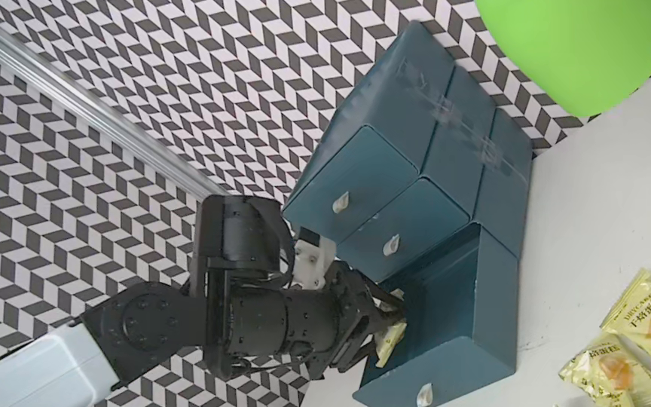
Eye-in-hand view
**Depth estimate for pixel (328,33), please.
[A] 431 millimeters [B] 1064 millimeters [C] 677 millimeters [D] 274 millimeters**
[C]

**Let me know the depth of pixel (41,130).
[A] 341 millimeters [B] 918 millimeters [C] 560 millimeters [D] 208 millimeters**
[B]

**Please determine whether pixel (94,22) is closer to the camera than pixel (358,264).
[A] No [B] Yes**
[A]

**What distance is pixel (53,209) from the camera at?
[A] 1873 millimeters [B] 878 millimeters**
[B]

